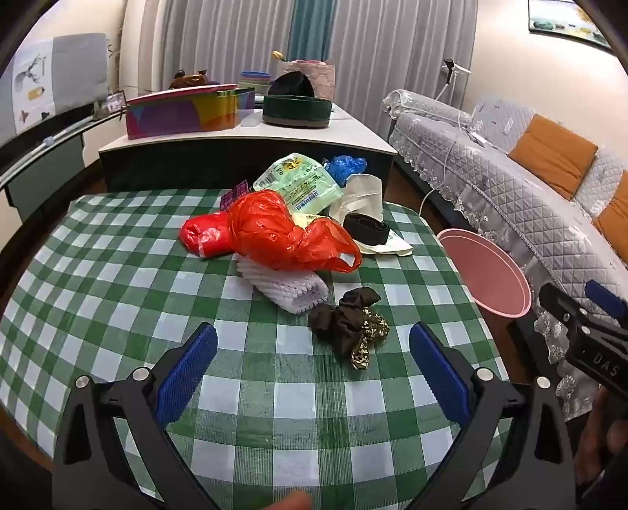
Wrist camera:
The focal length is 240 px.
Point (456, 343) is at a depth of 21.7 cm.
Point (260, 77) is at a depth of 68.4 cm.
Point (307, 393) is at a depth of 17.1 cm.
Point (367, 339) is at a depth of 19.5 cm.
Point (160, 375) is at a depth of 6.4 cm.
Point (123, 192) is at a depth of 36.7 cm.
